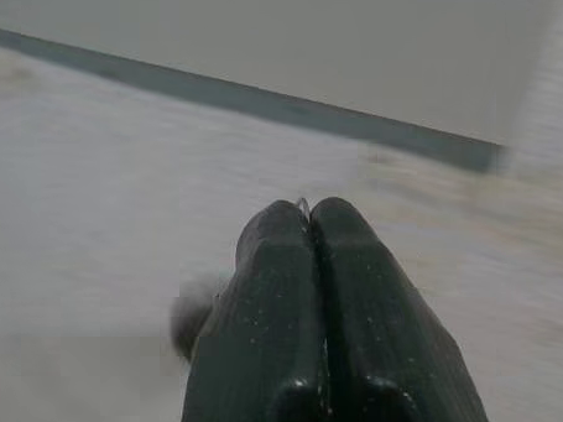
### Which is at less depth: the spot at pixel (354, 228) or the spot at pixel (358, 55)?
The spot at pixel (354, 228) is the nearer one.

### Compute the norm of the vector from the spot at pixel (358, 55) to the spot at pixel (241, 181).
roughly 66 millimeters

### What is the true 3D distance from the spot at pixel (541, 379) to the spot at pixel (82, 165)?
My estimate is 201 millimeters.

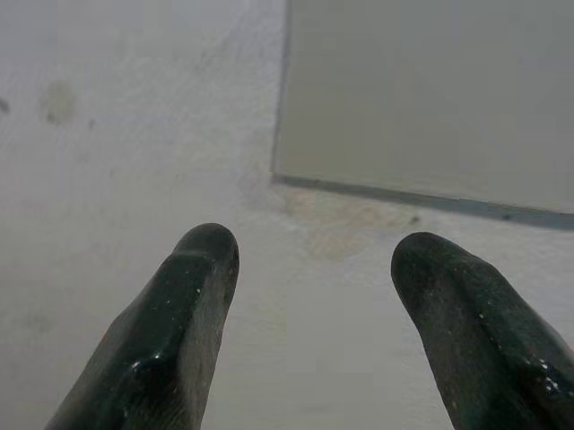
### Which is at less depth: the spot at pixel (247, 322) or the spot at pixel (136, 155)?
The spot at pixel (136, 155) is the nearer one.

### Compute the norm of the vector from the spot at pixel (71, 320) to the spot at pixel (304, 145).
roughly 248 millimeters

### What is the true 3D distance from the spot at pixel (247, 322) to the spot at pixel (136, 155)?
My estimate is 144 millimeters.

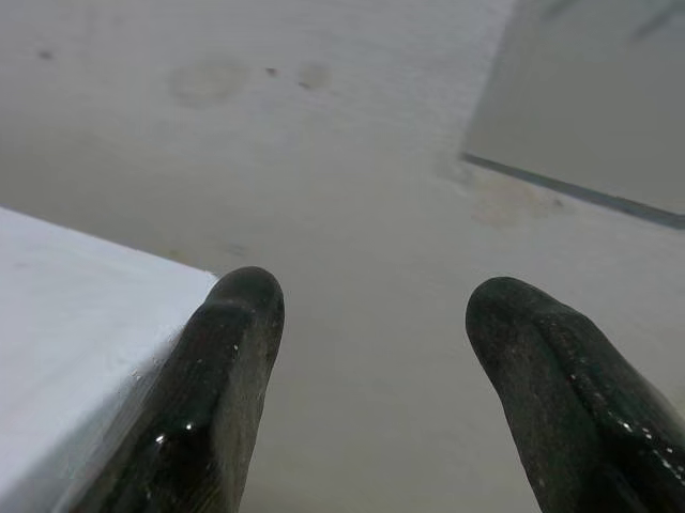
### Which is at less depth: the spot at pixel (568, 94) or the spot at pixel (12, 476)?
The spot at pixel (12, 476) is the nearer one.

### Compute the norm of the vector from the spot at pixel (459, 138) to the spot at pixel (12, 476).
roughly 352 millimeters

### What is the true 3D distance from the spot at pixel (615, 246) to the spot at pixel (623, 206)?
My estimate is 36 millimeters.

